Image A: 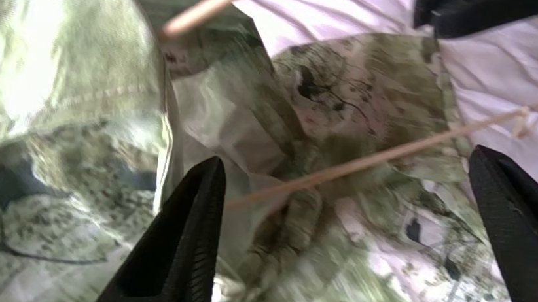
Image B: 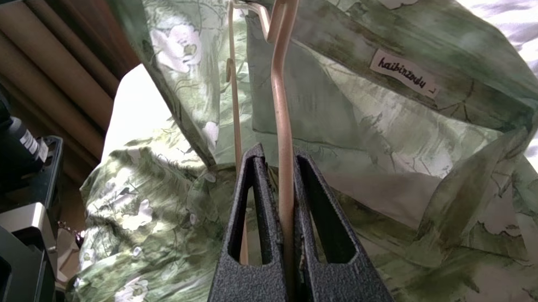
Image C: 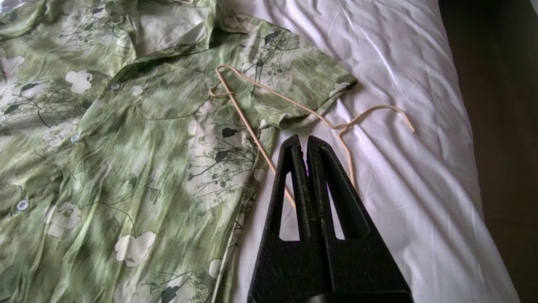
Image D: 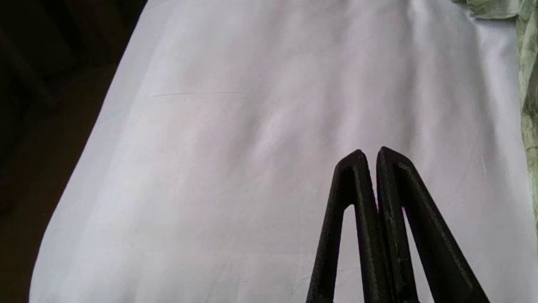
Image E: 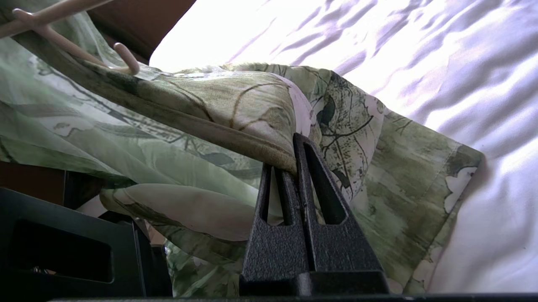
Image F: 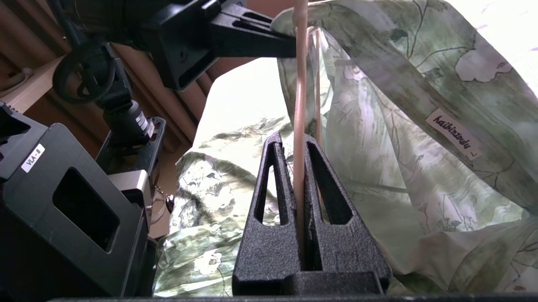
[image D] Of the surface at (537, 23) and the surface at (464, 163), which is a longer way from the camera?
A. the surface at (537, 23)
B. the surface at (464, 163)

A. the surface at (537, 23)

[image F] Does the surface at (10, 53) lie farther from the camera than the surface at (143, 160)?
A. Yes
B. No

A. Yes

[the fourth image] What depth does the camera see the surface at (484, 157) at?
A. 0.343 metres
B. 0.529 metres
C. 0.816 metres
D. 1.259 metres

A. 0.343 metres

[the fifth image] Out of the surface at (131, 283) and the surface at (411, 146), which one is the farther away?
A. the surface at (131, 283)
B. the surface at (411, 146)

A. the surface at (131, 283)

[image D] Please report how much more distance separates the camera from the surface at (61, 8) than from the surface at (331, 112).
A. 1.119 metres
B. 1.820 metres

A. 1.119 metres

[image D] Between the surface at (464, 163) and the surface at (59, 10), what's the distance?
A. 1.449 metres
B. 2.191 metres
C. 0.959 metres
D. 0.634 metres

A. 1.449 metres

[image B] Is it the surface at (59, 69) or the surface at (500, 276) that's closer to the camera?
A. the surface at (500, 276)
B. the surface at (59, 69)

A. the surface at (500, 276)

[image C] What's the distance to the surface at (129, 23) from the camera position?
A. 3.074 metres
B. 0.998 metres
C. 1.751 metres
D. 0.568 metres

D. 0.568 metres

